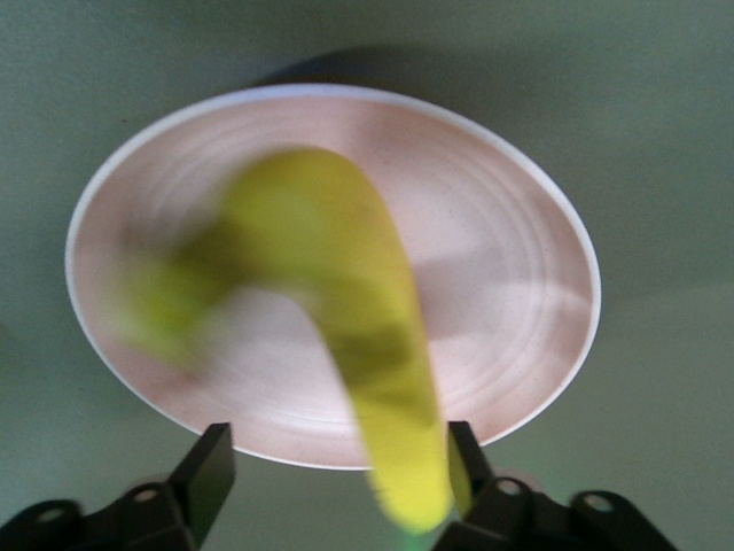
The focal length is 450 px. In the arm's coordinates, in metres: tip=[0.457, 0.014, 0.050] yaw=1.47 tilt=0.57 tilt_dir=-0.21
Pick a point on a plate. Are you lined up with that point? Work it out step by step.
Plate: pixel (498, 243)
Where the gripper would land: (347, 378)
Error right in the image ≈ 0.052 m
Error up in the image ≈ 0.066 m
Image right, in the arm's axes = (cos(yaw), sin(yaw)) = (cos(1.47), sin(1.47)) = (0.101, 0.995)
Image up, in the arm's axes = (-sin(yaw), cos(yaw)) = (-0.995, 0.101)
Move = error right × image right + error up × image up = 0.052 × (0.101, 0.995) + 0.066 × (-0.995, 0.101) = (-0.060, 0.058) m
Goal = tip + move = (0.457, 0.014) + (-0.060, 0.058) = (0.397, 0.072) m
Length of the move = √((-0.060)² + 0.058²) = 0.083 m
Lined up (within 0.02 m)? 0.083 ≥ 0.02, so no
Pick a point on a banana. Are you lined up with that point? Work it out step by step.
Banana: pixel (302, 229)
Where the gripper would land: (347, 378)
Error right in the image ≈ -0.014 m
Error up in the image ≈ 0.069 m
Image right, in the arm's axes = (cos(yaw), sin(yaw)) = (cos(1.47), sin(1.47)) = (0.101, 0.995)
Image up, in the arm's axes = (-sin(yaw), cos(yaw)) = (-0.995, 0.101)
Move = error right × image right + error up × image up = -0.014 × (0.101, 0.995) + 0.069 × (-0.995, 0.101) = (-0.070, -0.007) m
Goal = tip + move = (0.457, 0.014) + (-0.070, -0.007) = (0.387, 0.007) m
Length of the move = √((-0.070)² + (-0.007)²) = 0.070 m
Lined up (within 0.02 m)? 0.070 ≥ 0.02, so no
